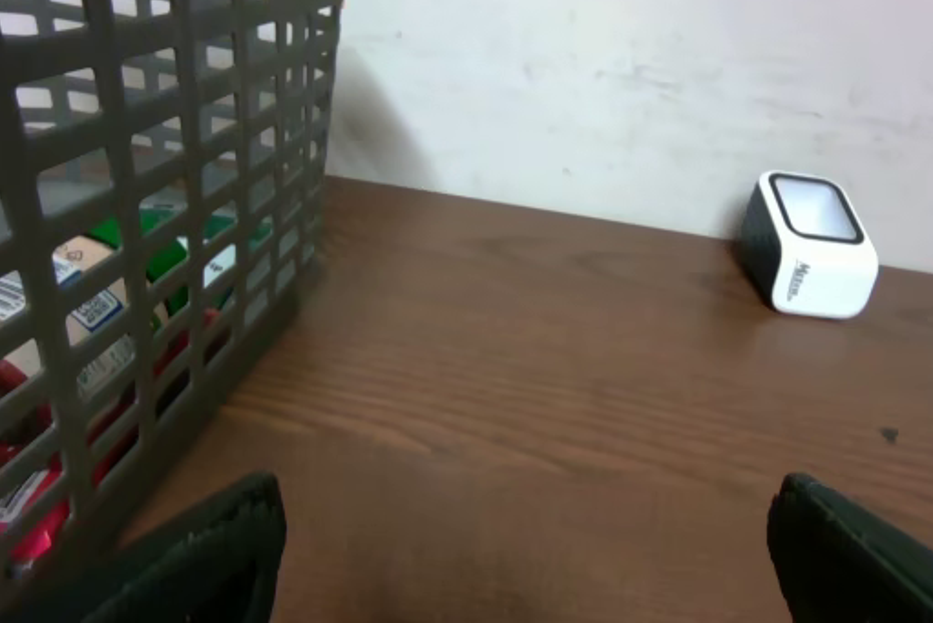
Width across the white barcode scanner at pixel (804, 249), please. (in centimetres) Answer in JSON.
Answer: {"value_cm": 11.6}
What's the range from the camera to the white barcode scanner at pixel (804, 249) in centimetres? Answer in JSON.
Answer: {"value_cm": 47.7}
